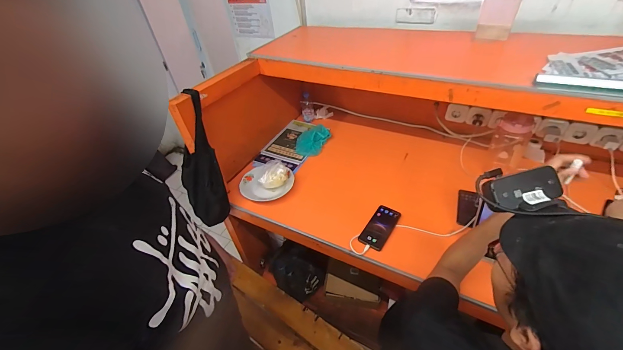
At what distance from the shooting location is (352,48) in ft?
3.99

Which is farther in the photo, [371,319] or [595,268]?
[371,319]

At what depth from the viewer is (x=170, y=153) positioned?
8.196 ft

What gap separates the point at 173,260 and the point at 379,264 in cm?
56.6

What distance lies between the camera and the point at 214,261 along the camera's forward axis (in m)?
0.56

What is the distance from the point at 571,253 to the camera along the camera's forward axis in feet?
0.93

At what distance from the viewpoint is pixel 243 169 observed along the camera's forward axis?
115.9 centimetres

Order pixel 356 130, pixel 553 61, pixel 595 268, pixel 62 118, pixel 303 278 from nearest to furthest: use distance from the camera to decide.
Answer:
pixel 595 268, pixel 62 118, pixel 553 61, pixel 303 278, pixel 356 130

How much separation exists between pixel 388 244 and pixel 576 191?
73.3cm

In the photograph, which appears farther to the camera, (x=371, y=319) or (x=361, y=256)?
(x=371, y=319)

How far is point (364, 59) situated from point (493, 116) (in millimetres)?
592

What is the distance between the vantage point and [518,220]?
0.36m

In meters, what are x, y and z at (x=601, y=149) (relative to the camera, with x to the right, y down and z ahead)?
(0.981, -0.087, 0.907)

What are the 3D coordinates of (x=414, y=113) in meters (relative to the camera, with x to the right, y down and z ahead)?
(0.499, -0.298, 1.297)

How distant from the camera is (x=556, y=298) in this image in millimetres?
283

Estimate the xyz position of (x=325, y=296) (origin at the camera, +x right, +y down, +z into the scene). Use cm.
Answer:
(6.8, 60.9, 134.2)

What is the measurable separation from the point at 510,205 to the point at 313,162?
2.706 feet

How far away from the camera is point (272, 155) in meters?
1.21

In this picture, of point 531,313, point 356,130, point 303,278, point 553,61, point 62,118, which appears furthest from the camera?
point 356,130

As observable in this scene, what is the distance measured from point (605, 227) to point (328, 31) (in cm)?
116.1

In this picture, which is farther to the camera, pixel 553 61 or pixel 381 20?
pixel 381 20

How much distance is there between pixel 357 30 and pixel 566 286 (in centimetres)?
117.2

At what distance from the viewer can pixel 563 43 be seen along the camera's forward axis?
0.87 meters
